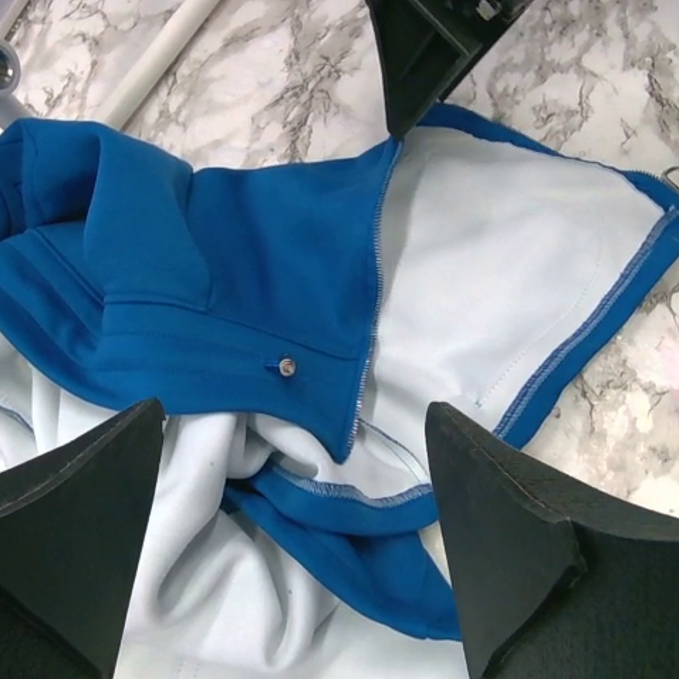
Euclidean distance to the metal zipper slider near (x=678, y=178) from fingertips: 39.7 centimeters
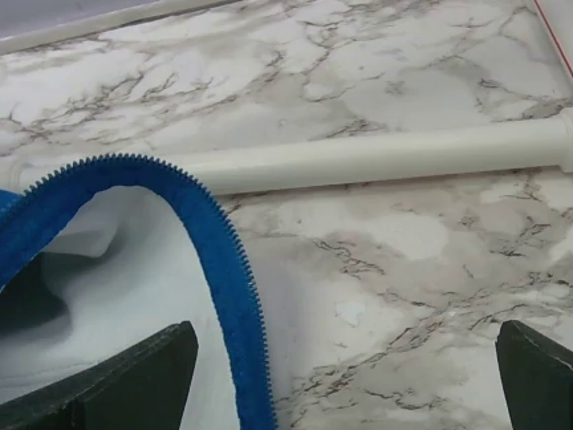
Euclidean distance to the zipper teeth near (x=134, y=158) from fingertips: 11.8 centimeters
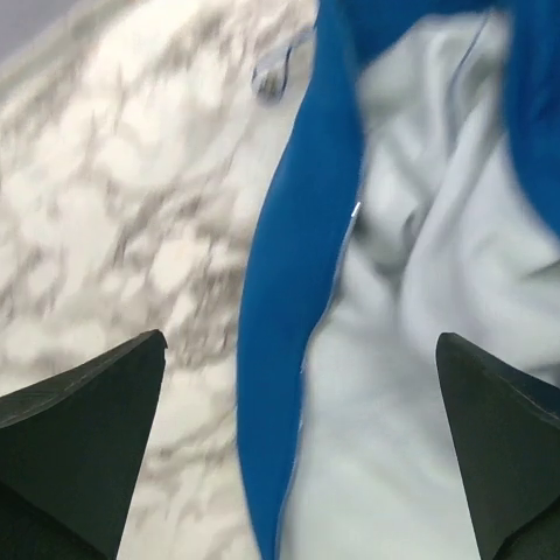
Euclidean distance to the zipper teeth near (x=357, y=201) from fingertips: 17.8 centimeters
